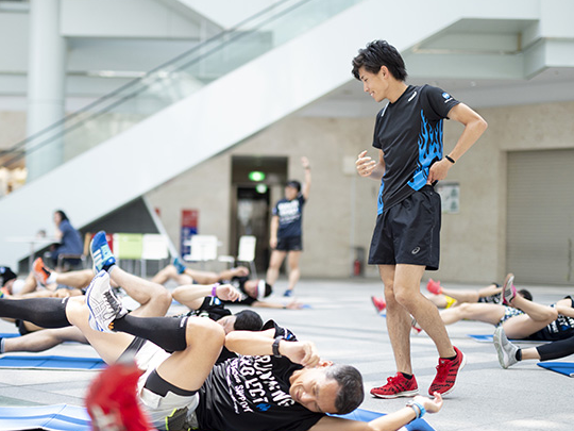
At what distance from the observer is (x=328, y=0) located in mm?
14975

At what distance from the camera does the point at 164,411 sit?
3204 millimetres

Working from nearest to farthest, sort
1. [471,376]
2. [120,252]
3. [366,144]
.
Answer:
[471,376] < [120,252] < [366,144]

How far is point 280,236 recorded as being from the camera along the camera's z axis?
12250 mm

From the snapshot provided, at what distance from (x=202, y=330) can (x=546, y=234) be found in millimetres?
16880

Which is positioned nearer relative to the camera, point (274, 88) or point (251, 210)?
point (274, 88)

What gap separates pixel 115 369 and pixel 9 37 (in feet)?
60.5

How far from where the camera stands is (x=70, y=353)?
231 inches

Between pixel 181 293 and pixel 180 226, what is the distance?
14.4 m

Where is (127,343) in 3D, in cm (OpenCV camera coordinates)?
(-74, 59, 353)

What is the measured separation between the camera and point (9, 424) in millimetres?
3259

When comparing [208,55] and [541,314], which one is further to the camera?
[208,55]

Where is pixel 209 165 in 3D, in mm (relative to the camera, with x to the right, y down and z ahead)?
(-2013, -1304, 20052)

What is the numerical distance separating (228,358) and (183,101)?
39.5 feet

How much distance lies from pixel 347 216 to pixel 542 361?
48.2 feet

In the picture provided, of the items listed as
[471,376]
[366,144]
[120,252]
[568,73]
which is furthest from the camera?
[366,144]

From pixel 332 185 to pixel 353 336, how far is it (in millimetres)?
13140

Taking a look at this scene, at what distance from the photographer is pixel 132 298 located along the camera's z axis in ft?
15.3

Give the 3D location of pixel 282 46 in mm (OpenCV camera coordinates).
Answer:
(-94, -3264, 14873)

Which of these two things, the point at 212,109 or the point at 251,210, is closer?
the point at 212,109

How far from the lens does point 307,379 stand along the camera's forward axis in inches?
116

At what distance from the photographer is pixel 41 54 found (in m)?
16.7

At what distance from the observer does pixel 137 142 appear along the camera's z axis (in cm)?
1507
